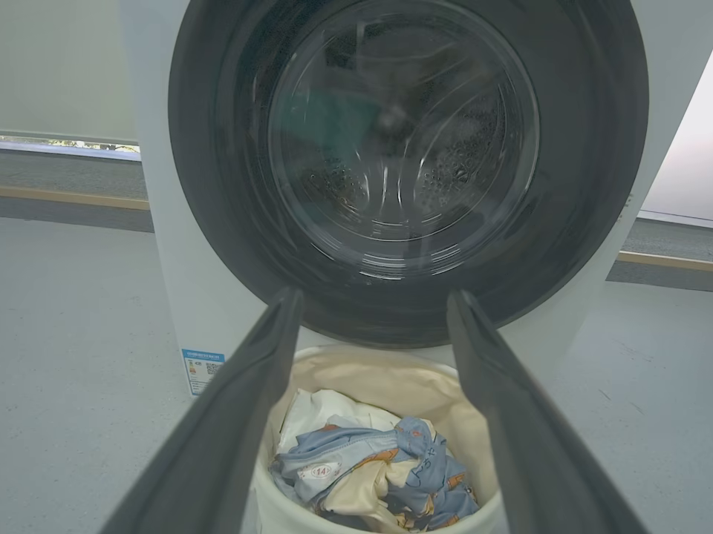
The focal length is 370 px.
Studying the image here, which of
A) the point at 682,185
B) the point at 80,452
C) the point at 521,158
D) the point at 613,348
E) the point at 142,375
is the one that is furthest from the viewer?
the point at 682,185

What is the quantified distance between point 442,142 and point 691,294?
1.276 meters

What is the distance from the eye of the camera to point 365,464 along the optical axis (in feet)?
1.228

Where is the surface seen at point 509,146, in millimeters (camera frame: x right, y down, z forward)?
(167, -133, 394)

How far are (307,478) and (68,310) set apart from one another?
2.524ft

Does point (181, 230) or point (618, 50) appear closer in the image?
point (618, 50)

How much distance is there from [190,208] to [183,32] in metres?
0.175

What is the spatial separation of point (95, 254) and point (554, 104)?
1.195 meters

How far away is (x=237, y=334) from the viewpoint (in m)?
0.552

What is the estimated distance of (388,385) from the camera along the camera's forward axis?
538 millimetres

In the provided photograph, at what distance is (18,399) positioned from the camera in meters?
0.644

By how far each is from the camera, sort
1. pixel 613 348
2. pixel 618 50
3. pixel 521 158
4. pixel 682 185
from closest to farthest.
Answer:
pixel 618 50
pixel 521 158
pixel 613 348
pixel 682 185

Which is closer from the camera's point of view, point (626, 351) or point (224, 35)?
point (224, 35)

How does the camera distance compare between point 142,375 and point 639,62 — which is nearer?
point 639,62

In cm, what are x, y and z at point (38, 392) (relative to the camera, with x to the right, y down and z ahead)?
(-55.4, 21.9, 65.9)

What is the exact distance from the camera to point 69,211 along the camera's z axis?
1253mm

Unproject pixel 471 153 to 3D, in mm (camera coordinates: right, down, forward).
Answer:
(130, -130, 414)

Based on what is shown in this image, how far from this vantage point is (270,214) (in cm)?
44.5

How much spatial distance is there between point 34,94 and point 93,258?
0.670m

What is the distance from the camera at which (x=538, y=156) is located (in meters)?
0.378

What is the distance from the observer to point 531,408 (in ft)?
0.211

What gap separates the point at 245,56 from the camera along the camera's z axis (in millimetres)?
353

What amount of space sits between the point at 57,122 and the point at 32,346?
918 millimetres
